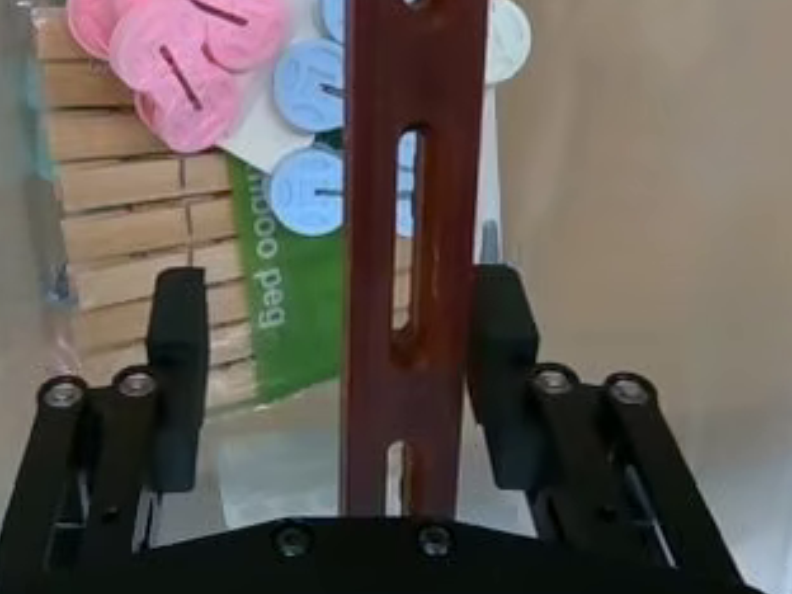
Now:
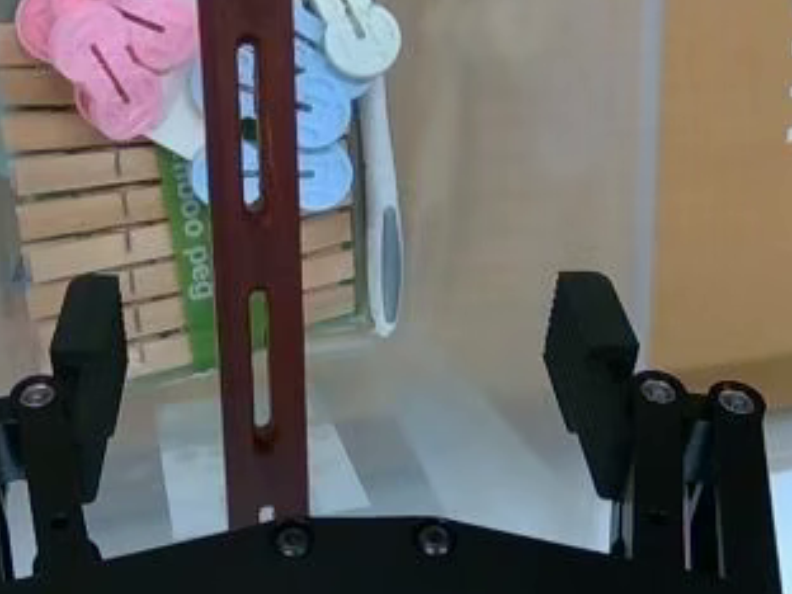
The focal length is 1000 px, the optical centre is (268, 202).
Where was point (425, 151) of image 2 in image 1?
[531, 153]
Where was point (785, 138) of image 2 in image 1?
out of view
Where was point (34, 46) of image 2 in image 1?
[88, 41]
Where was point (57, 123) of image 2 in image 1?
[111, 126]
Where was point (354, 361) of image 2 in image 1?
hidden
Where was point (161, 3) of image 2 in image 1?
out of view
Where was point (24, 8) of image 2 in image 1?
out of view
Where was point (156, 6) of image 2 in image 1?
out of view
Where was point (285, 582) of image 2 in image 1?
on the gripper
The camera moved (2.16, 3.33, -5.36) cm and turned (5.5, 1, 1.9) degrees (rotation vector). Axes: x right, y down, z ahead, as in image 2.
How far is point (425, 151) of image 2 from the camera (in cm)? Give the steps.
In image 1: (531, 153)
Lens distortion: small
Without the rotation = (531, 153) rotated by (-5.5, -1, -1.9) degrees = (512, 241)
Parallax in y = 241 - 151 = 90 px
Pixels from centre = 241 - 202 = 39 px
Depth = (focal length · move down - pixels from centre · move ahead) / parallax = (1000 · 3.33 - 39 · (-5.36)) / 90 = (3330 - (-209.04)) / 90 = 3539.04 / 90 = 39.3 cm
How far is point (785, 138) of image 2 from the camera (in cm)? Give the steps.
In image 1: out of view, so can't triangulate
Depth by eye ≈ 41.0 cm
